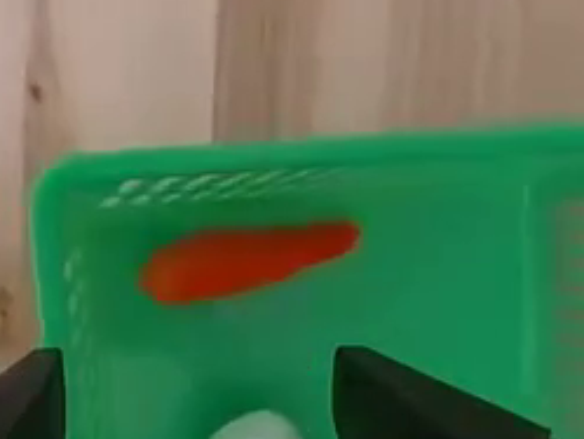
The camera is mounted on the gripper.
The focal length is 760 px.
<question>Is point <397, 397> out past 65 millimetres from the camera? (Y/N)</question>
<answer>Y.</answer>
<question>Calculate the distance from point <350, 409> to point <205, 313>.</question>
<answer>98 millimetres</answer>
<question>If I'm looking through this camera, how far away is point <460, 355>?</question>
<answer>I'd estimate 223 millimetres.</answer>
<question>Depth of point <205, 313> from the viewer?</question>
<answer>About 194 millimetres.</answer>
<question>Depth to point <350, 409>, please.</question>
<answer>Maybe 100 millimetres.</answer>
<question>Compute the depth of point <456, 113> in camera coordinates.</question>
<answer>Point <456, 113> sits about 220 millimetres away.</answer>
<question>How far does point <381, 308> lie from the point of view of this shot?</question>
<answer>I'd say 213 millimetres.</answer>
